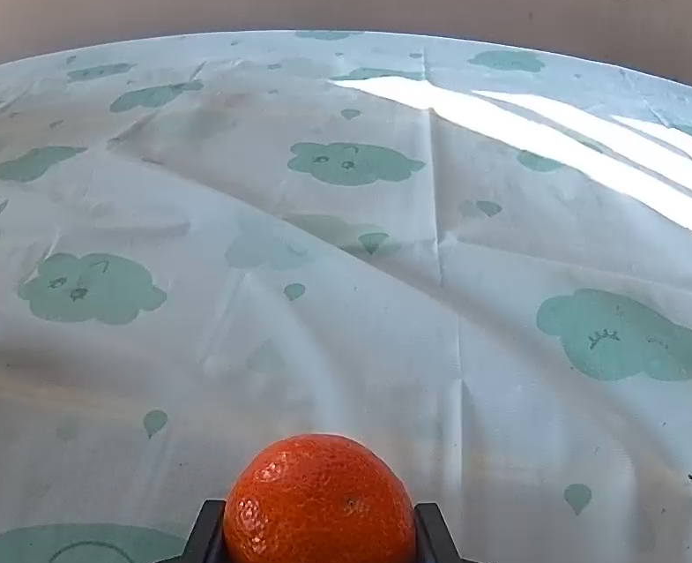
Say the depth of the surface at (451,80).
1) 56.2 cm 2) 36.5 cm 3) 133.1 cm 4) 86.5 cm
2

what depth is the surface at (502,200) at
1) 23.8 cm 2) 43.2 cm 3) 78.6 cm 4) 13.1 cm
1

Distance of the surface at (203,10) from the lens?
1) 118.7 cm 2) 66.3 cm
2

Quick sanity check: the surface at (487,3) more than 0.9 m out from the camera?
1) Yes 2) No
2

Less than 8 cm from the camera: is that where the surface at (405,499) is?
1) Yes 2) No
2

